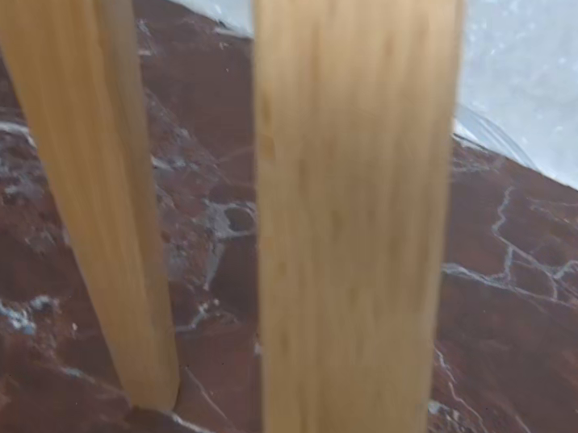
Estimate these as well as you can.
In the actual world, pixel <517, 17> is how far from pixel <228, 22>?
25.0cm
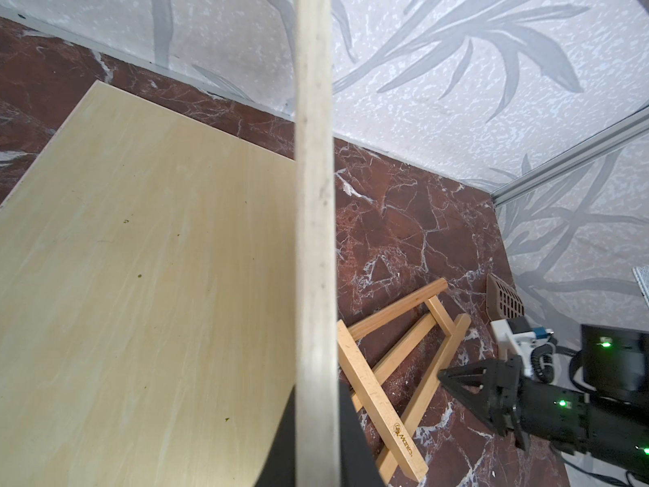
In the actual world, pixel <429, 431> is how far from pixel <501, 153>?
56.1cm
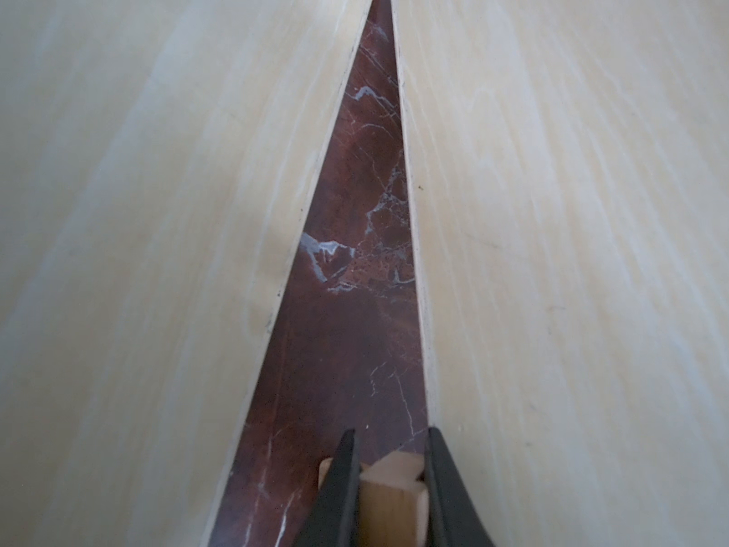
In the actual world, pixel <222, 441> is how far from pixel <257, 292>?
4.6cm
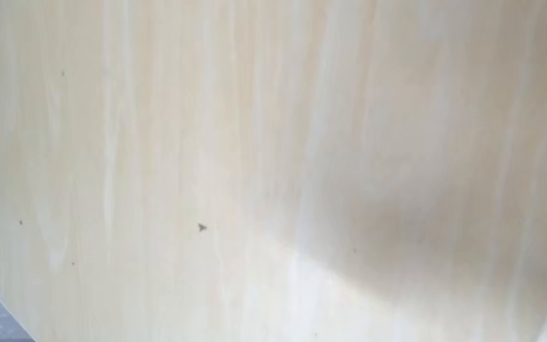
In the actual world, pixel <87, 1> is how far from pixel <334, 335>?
12.5cm
